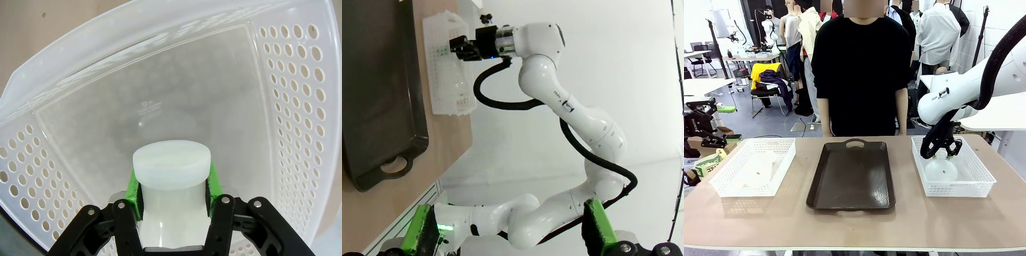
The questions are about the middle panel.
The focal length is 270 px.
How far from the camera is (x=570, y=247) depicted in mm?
1830

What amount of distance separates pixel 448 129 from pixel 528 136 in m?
0.952

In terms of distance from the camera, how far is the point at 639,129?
5.434 feet

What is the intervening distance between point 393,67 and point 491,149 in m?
1.276

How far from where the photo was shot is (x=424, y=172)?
64.3 cm

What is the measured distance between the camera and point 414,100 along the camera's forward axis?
1.960 feet

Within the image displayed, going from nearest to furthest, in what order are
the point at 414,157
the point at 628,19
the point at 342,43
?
the point at 342,43 → the point at 414,157 → the point at 628,19

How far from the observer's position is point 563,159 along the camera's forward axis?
1755 mm

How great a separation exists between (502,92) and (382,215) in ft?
4.238

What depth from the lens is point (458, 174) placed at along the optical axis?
1827 mm

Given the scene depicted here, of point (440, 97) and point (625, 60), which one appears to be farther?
point (625, 60)

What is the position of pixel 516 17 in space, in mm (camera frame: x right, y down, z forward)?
(22, -654, 1543)

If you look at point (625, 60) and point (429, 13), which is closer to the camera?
point (429, 13)

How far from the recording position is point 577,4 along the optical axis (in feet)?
4.900

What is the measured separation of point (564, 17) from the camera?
152.1cm

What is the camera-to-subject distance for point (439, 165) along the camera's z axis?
73.7 cm

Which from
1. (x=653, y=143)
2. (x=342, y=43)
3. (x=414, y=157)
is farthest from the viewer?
(x=653, y=143)

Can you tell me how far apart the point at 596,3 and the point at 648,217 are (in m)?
1.540

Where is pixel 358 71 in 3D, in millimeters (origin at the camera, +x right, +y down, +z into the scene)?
(-262, -96, 408)

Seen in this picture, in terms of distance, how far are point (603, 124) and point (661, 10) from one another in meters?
1.297

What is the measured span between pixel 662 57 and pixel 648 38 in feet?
0.506

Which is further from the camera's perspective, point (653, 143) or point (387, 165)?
point (653, 143)

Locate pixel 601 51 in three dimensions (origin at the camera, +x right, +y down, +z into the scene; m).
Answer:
(0.534, -0.456, 1.552)
